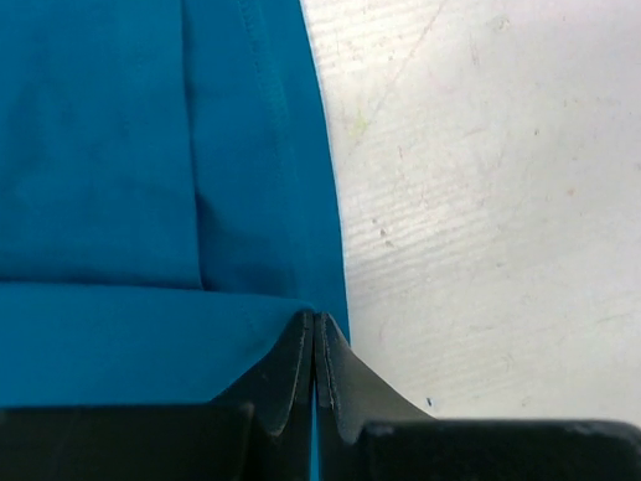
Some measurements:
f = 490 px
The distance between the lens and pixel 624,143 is 7.2 inches.
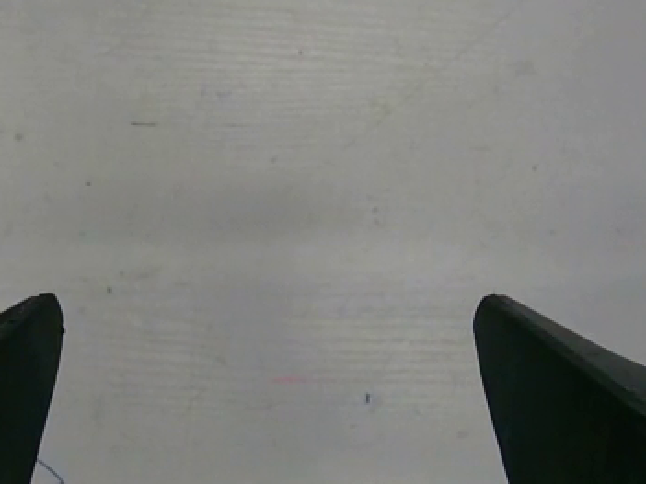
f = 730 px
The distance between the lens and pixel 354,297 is 11.6 inches.
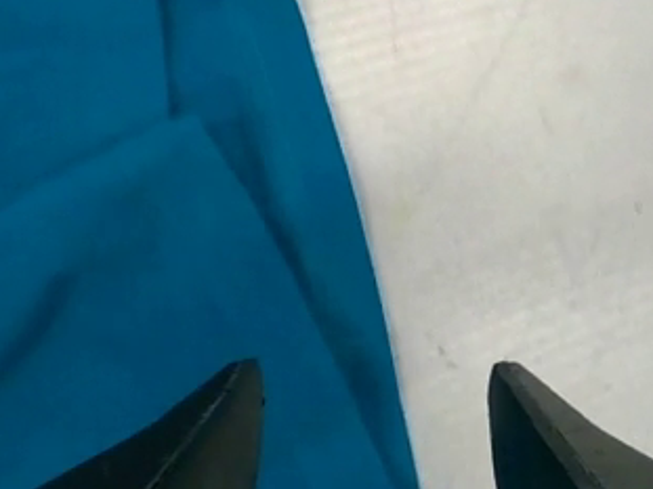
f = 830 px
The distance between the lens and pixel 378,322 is 8.6 inches.
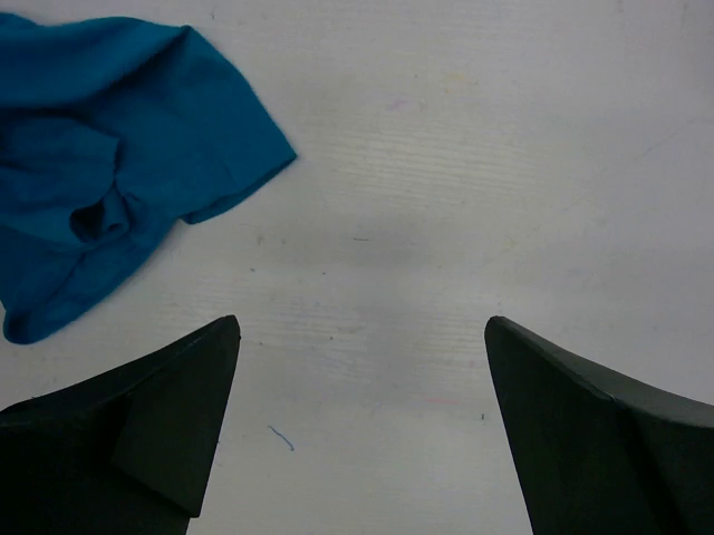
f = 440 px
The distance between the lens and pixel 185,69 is 10.0 inches.
